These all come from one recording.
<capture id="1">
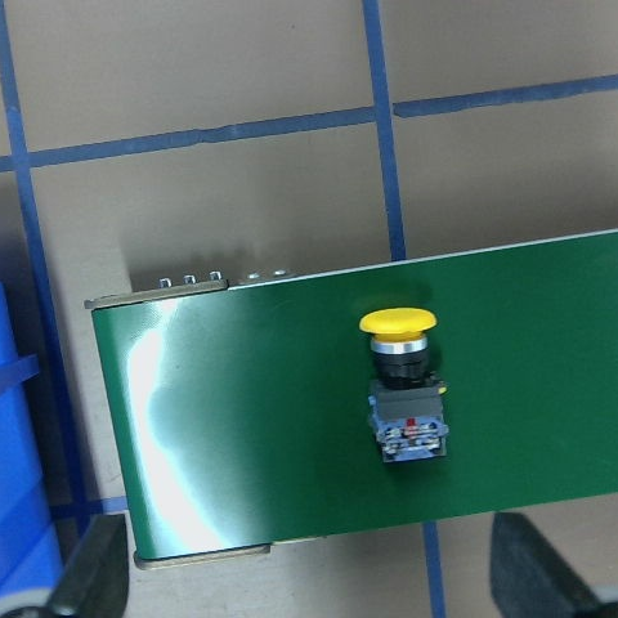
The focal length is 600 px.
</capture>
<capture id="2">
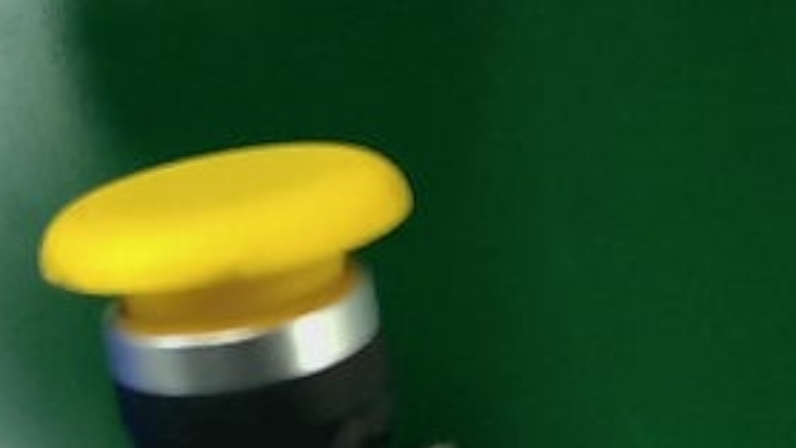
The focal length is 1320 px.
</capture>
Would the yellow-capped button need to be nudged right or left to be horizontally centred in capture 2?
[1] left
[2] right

2

